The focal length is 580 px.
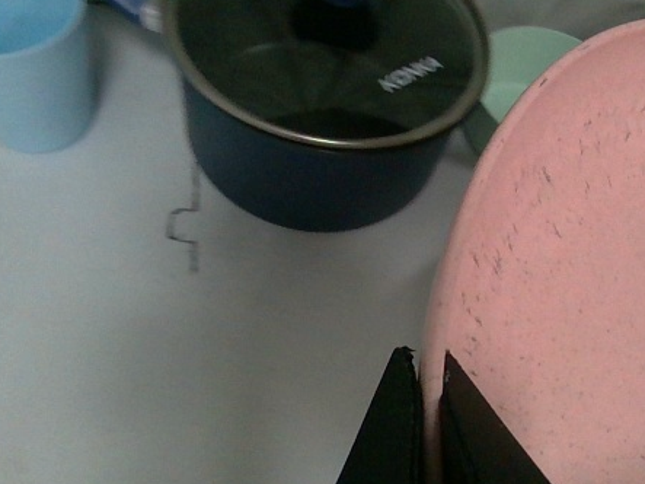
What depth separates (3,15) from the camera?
309 mm

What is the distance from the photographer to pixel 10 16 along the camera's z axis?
1.019ft

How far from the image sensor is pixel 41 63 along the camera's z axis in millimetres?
276

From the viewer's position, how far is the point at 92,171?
1.108 feet

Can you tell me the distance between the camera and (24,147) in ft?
1.084

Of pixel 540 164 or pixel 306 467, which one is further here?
pixel 306 467

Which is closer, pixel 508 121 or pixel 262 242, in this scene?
pixel 508 121

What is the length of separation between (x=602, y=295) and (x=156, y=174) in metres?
0.268

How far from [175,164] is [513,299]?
0.863 feet

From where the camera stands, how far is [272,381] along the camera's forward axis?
28.9cm

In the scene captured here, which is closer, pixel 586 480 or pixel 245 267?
pixel 586 480

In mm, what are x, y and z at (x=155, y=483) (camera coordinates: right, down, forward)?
(-73, 105, 259)

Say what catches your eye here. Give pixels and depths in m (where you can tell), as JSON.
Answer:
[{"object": "lidded pot", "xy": [329, 92]}, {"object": "blue cup", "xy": [0, 40], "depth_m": 0.315}]

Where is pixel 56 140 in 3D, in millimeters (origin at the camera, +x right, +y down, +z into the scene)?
(-149, -57, 332)

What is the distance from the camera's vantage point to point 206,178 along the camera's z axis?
1.135 feet

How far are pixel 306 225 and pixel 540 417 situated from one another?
8.66 inches

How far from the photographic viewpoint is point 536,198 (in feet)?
0.447

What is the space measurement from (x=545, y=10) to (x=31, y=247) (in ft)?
1.191
